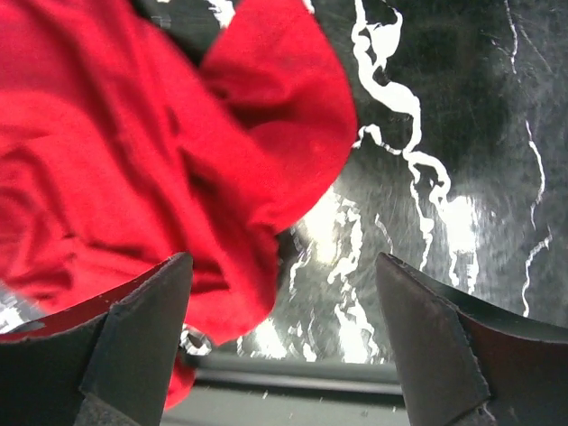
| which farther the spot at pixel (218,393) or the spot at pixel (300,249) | the spot at pixel (218,393) |
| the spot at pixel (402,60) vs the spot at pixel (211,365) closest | the spot at pixel (402,60) |
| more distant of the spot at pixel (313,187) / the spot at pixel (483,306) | the spot at pixel (313,187) |
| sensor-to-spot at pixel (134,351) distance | 9.6 cm |
